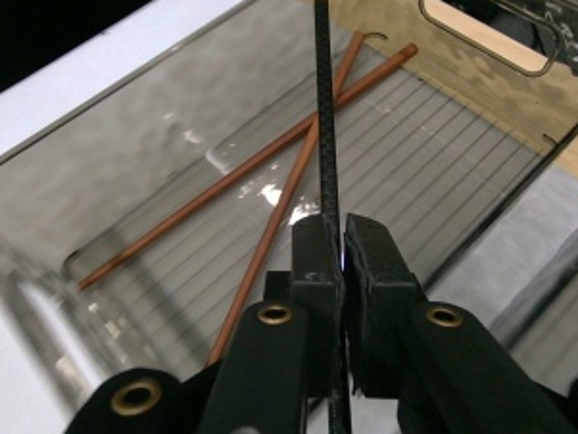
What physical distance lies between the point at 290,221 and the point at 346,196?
1.37 inches

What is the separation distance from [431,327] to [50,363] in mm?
203

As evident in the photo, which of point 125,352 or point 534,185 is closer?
point 125,352

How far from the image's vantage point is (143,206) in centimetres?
24.4

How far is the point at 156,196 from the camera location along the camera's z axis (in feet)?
0.805

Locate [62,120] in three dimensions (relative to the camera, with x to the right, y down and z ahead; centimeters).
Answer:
(-9.8, -4.2, 18.1)

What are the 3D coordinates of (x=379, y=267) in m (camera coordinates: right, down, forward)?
(0.017, 0.010, 0.079)

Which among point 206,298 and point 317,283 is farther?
point 206,298

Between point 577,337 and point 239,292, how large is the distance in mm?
162

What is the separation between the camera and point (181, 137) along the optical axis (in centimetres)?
23.5

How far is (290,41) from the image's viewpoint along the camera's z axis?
0.247 m

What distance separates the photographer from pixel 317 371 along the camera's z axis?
0.251 ft

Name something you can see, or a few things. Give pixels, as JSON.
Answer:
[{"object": "black chopstick", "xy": [323, 110]}]

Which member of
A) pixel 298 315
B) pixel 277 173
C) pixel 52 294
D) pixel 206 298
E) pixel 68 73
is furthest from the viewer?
pixel 68 73

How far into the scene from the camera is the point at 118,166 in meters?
0.217

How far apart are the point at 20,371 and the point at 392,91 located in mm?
261

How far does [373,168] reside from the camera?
0.795 ft

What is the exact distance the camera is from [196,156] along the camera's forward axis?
0.252m
